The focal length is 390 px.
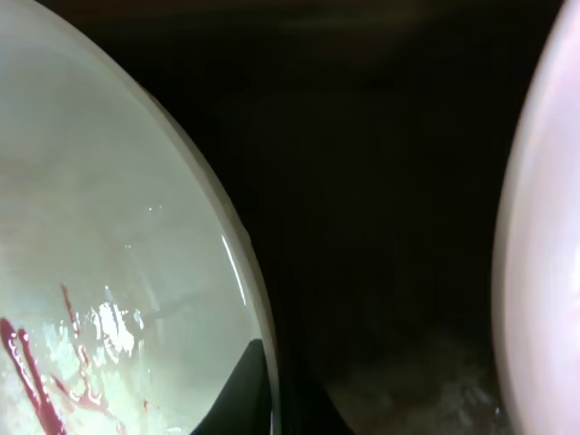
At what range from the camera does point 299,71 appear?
0.296 feet

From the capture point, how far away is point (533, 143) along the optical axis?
0.078 meters

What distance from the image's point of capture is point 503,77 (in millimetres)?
77

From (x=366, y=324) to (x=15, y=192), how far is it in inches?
4.18

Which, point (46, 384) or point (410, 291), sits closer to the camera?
point (410, 291)

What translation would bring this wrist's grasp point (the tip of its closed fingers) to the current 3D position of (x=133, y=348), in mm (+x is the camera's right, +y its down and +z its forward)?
(-41, 3, 15)

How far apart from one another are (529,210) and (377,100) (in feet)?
0.125

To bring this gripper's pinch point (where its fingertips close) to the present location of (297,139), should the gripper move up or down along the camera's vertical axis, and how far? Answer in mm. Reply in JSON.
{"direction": "up", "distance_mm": 53}

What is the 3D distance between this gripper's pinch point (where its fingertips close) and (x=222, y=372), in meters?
0.016

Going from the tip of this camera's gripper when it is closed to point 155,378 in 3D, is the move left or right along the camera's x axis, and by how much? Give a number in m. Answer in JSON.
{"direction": "left", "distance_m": 0.034}

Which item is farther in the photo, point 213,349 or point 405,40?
point 213,349

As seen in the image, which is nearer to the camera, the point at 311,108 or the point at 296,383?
the point at 296,383

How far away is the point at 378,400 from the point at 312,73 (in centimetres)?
7.9

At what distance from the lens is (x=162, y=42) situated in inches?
3.95

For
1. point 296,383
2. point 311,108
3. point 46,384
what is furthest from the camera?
point 46,384

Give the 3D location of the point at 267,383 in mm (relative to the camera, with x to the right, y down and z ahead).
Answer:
(-5, 33, 78)

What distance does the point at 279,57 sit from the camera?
3.58 inches

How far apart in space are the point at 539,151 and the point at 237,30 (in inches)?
2.79

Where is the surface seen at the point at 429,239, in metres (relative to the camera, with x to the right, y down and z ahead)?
(0.030, 0.005, 0.086)

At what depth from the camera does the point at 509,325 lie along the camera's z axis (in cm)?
8.5

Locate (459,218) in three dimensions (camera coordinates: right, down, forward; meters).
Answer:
(0.036, 0.000, 0.084)

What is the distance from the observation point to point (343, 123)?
0.089m

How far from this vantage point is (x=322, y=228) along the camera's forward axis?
94mm

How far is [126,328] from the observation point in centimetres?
10.9

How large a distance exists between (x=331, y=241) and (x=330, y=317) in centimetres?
1.9

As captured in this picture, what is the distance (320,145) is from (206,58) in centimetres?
3.7

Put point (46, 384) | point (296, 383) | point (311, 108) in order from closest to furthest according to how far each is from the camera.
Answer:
point (296, 383) < point (311, 108) < point (46, 384)
